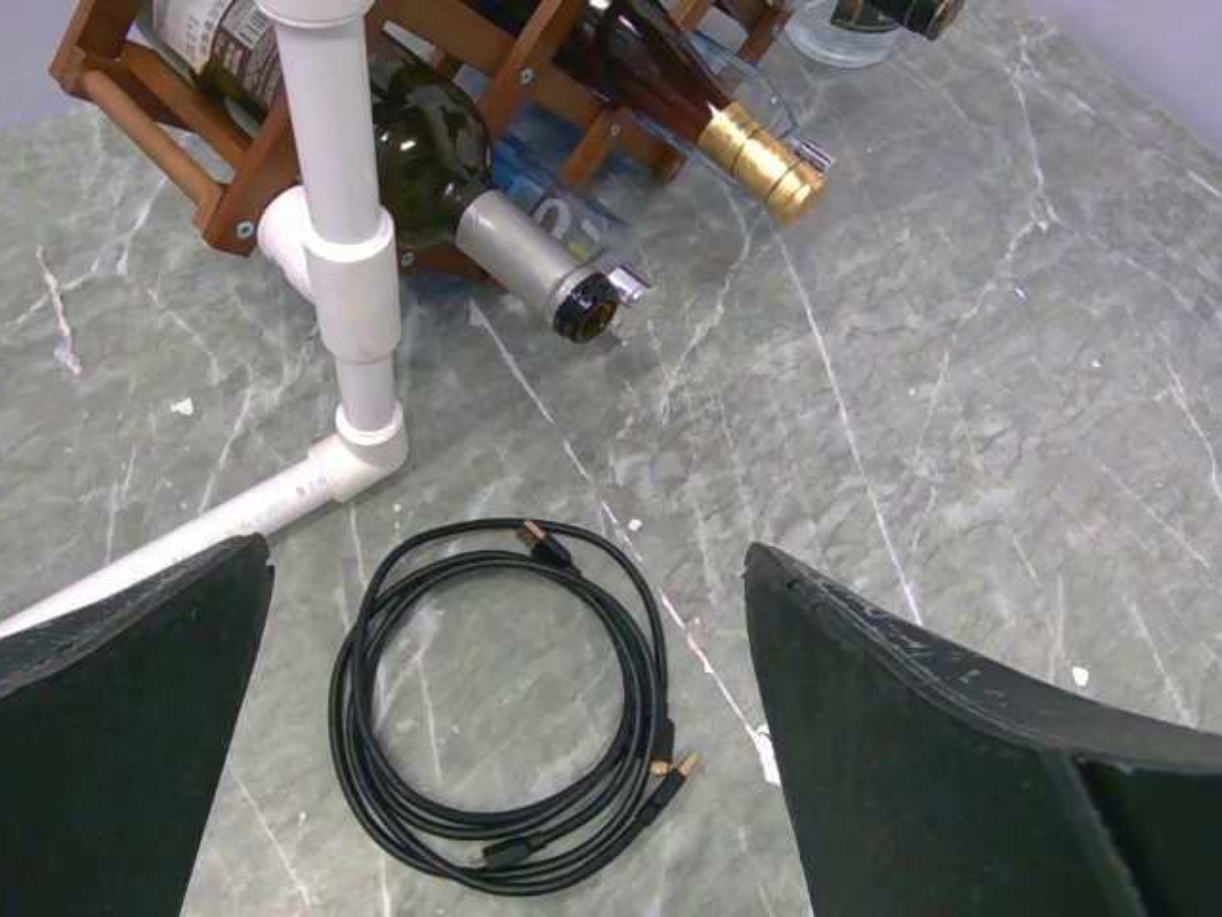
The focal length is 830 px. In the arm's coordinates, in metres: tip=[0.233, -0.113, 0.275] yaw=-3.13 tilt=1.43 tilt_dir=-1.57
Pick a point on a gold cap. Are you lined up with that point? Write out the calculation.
Gold cap: pixel (739, 144)
Where the gripper would land if lowered straight down: (477, 801)
Gap right in the picture ≈ 0.113 m
Gap up in the picture ≈ 0.284 m
Picture right, in the arm's axes = (cos(yaw), sin(yaw)) = (cos(-3.13), sin(-3.13)) = (-1.000, -0.012)
Picture up, in the arm's axes = (-sin(yaw), cos(yaw)) = (0.012, -1.000)
Move = gap right * picture right + gap up * picture up = 0.113 * (-1.000, -0.012) + 0.284 * (0.012, -1.000) = (-0.110, -0.285) m
Target = tip + move = (0.233, -0.113) + (-0.110, -0.285) = (0.123, -0.398) m
Length of the move = sqrt((-0.110)^2 + (-0.285)^2) = 0.305 m
Lined up (within 0.02 m)? 0.305 >= 0.02, so no
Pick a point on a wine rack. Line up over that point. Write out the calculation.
Wine rack: pixel (109, 71)
Where the gripper would land if lowered straight down: (477, 801)
Gap right in the picture ≈ -0.176 m
Gap up in the picture ≈ 0.267 m
Picture right, in the arm's axes = (cos(yaw), sin(yaw)) = (cos(-3.13), sin(-3.13)) = (-1.000, -0.012)
Picture up, in the arm's axes = (-sin(yaw), cos(yaw)) = (0.012, -1.000)
Move = gap right * picture right + gap up * picture up = -0.176 * (-1.000, -0.012) + 0.267 * (0.012, -1.000) = (0.179, -0.265) m
Target = tip + move = (0.233, -0.113) + (0.179, -0.265) = (0.412, -0.378) m
Length of the move = sqrt(0.179^2 + (-0.265)^2) = 0.320 m
Lined up to begin with (within 0.02 m)? 0.320 >= 0.02, so no
